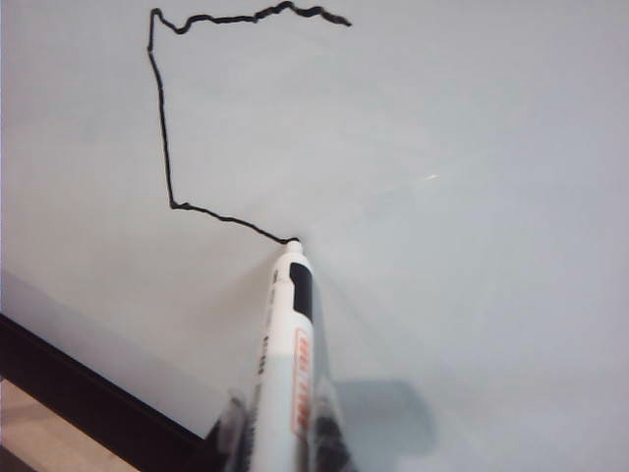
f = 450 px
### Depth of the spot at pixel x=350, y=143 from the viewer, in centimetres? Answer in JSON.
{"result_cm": 15.0}

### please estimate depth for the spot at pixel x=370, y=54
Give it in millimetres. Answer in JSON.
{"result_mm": 134}

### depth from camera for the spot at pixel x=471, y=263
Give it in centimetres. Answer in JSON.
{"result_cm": 14.7}

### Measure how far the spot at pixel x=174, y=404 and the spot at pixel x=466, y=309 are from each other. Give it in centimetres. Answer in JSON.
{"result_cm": 22.3}

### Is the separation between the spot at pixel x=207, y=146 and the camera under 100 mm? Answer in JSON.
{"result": false}

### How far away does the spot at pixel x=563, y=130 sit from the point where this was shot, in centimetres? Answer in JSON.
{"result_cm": 11.8}

